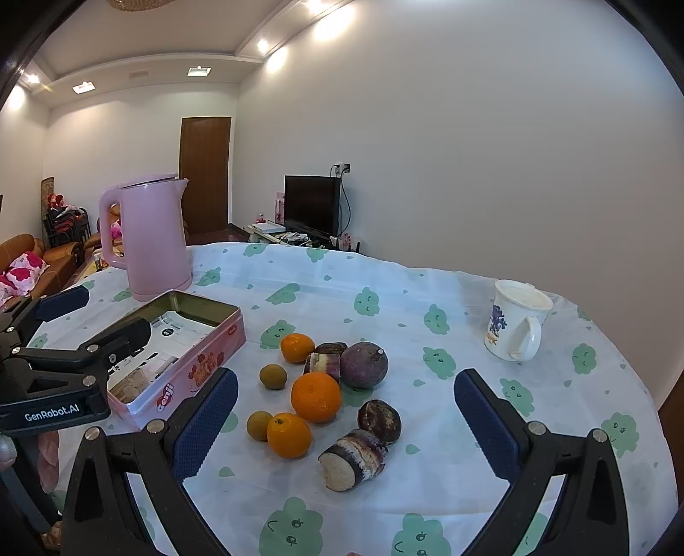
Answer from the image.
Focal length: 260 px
Between the cut brown-skinned taro chunk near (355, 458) and the white mug, which one has the shorter length in reality? cut brown-skinned taro chunk
The white mug is fixed. To meet it, should the cut brown-skinned taro chunk go farther from the camera or closer to the camera? Reply with one of those two words. farther
Across the image, toward the cut brown-skinned taro chunk, which way does the white mug need to go? Left or right? left
Is the small orange near (316, 394) too wide for fingers limited to a 2 cm opening? yes
Left or right: which way does the white mug travel to reach the small orange near (316, 394) in this shot? left
Within the camera frame, is the cut brown-skinned taro chunk situated up or down from the white mug? down
To get to the white mug, what vertical direction in the photo does the small orange near (316, 394) need to move in? up
